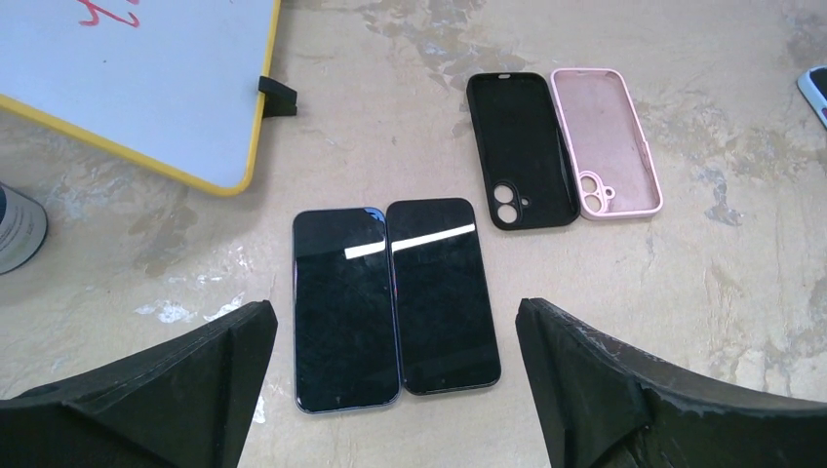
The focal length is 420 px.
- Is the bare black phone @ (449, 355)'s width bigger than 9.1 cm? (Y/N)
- N.
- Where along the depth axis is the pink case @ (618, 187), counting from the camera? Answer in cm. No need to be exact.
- 36 cm.
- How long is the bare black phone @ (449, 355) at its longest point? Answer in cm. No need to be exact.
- 14 cm.
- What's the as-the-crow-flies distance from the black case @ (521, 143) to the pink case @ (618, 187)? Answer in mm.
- 93 mm.
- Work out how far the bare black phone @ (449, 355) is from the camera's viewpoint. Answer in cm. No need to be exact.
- 30 cm.
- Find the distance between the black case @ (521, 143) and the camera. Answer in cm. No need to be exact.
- 37 cm.
